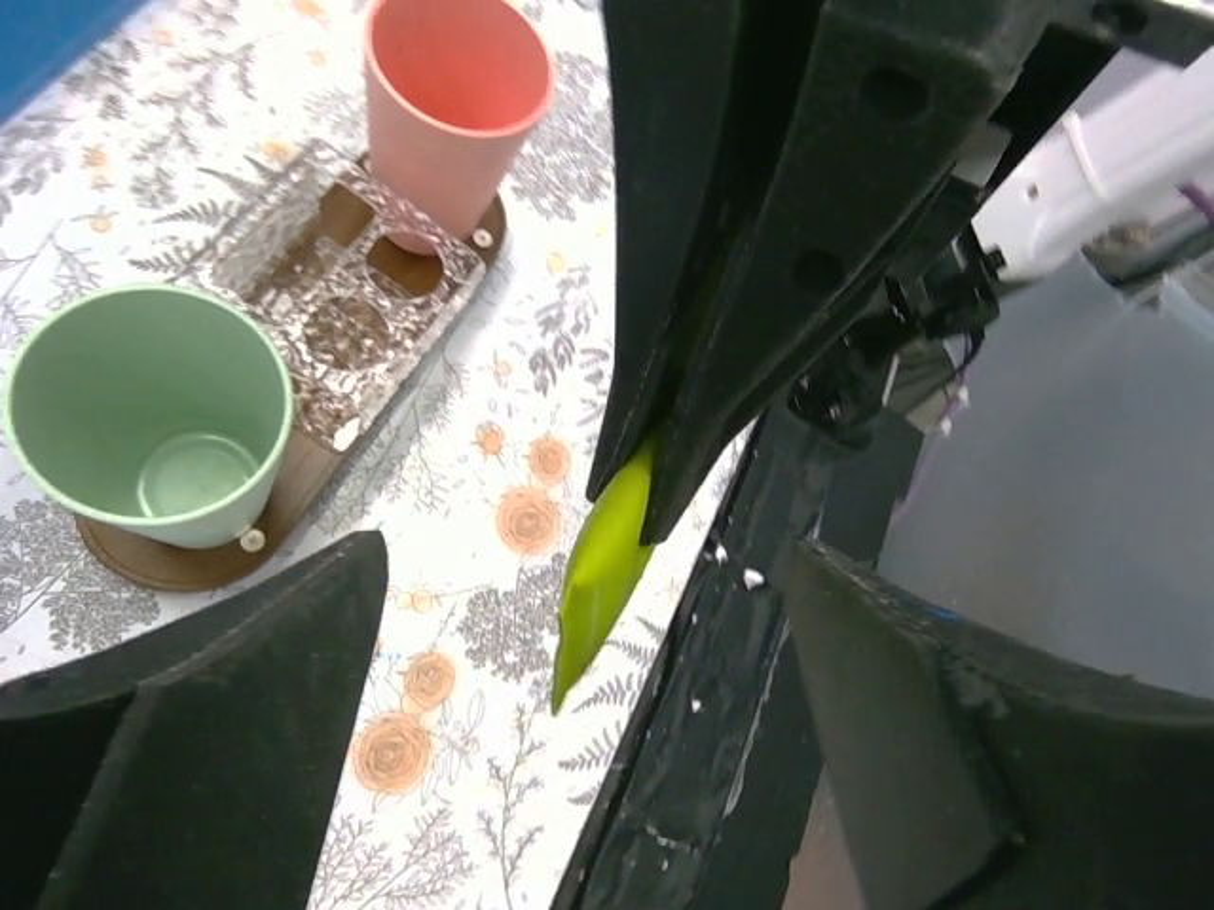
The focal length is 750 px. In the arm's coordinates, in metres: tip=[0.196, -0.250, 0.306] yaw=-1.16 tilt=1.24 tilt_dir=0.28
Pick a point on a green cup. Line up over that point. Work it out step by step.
Green cup: at (148, 412)
Spot straight below the gripper: (585, 551)
Offset right in the picture ≈ -0.129 m
Offset up in the picture ≈ 0.097 m
Picture right, in the arm's axes = (cos(yaw), sin(yaw)) = (cos(-1.16), sin(-1.16)) = (0.399, -0.917)
Picture up, in the arm's axes = (-sin(yaw), cos(yaw)) = (0.917, 0.399)
Move = offset right × picture right + offset up × picture up = -0.129 × (0.399, -0.917) + 0.097 × (0.917, 0.399) = (0.037, 0.157) m
New position = tip + move = (0.196, -0.250) + (0.037, 0.157) = (0.233, -0.093) m
Length of the move = √(0.037² + 0.157²) = 0.161 m
Lined up already (within 0.02 m)? 0.161 ≥ 0.02, so no
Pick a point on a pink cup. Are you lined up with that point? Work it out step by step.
Pink cup: at (461, 76)
Spot straight below the gripper: (585, 551)
Offset right in the picture ≈ -0.011 m
Offset up in the picture ≈ 0.286 m
Picture right, in the arm's axes = (cos(yaw), sin(yaw)) = (cos(-1.16), sin(-1.16)) = (0.399, -0.917)
Picture up, in the arm's axes = (-sin(yaw), cos(yaw)) = (0.917, 0.399)
Move = offset right × picture right + offset up × picture up = -0.011 × (0.399, -0.917) + 0.286 × (0.917, 0.399) = (0.258, 0.124) m
New position = tip + move = (0.196, -0.250) + (0.258, 0.124) = (0.454, -0.126) m
Length of the move = √(0.258² + 0.124²) = 0.286 m
Lined up (within 0.02 m)? 0.286 ≥ 0.02, so no
